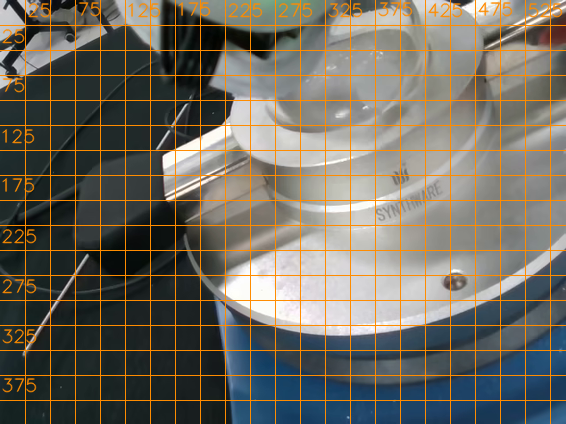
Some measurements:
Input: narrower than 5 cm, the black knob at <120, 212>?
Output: Yes.
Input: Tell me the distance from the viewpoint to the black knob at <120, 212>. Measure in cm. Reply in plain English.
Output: Its depth is about 16.6 cm.
